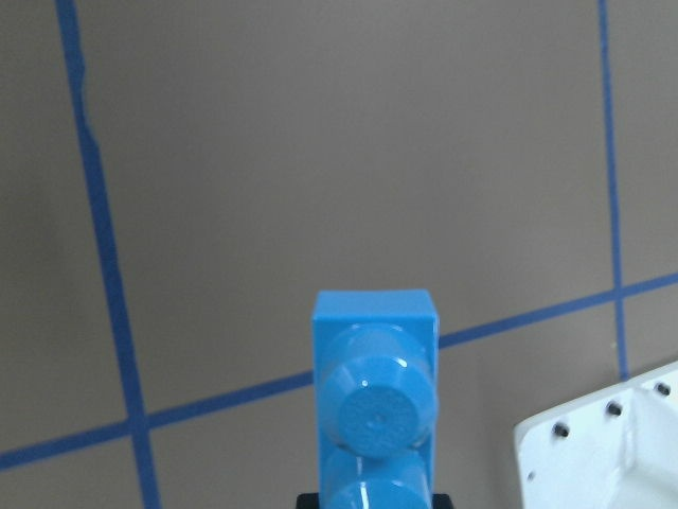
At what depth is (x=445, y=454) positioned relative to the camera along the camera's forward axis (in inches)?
15.17

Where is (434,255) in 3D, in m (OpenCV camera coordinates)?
(0.073, -0.002, 0.376)

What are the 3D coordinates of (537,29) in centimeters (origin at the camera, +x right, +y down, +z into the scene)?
(16.3, -18.8, 40.4)

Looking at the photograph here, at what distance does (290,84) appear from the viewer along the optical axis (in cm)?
32.8

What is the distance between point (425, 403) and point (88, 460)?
0.255 metres

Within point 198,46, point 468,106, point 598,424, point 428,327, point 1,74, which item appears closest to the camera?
point 428,327

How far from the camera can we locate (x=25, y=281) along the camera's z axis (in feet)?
0.903

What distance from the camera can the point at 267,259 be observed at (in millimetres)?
328

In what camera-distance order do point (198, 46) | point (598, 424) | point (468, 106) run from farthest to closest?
point (598, 424) > point (468, 106) > point (198, 46)

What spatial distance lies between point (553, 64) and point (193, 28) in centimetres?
29.1

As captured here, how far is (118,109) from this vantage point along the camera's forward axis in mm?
289

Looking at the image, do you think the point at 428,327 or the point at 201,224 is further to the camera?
the point at 201,224

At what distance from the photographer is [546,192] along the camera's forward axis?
415 mm

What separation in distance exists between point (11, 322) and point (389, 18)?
0.312m

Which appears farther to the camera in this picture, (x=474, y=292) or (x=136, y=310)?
(x=474, y=292)

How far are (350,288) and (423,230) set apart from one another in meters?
0.073

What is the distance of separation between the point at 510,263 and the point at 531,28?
7.60 inches

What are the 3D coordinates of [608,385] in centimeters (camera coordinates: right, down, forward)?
(24.6, 11.7, 45.1)

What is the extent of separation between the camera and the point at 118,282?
293 millimetres

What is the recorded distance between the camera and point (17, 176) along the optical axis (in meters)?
0.271

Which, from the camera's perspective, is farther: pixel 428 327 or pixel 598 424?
pixel 598 424

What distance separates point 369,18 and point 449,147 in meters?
0.110

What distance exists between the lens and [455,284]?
15.12 inches
